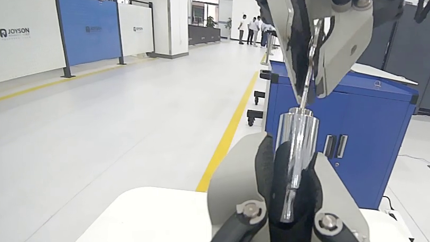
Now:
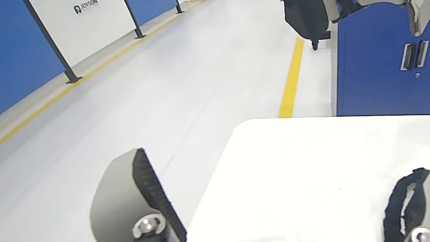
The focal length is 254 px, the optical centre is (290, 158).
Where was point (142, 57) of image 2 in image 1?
[63, 96]
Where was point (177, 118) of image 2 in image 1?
[77, 169]
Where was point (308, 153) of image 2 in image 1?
[202, 237]
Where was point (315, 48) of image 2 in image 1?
[251, 124]
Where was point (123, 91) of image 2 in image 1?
[22, 128]
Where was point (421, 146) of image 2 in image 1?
hidden
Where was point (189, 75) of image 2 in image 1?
[110, 126]
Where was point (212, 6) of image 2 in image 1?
[158, 66]
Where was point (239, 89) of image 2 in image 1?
[162, 149]
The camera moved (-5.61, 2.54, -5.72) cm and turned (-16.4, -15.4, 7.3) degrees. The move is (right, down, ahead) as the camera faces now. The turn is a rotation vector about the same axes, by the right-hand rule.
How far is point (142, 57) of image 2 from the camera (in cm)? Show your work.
Same point in image 1: (63, 96)
Lens distortion: too large to triangulate
Depth ≈ 305.5 cm
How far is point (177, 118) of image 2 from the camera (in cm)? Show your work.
Same point in image 1: (77, 169)
Lens distortion: too large to triangulate
Depth ≈ 187.2 cm
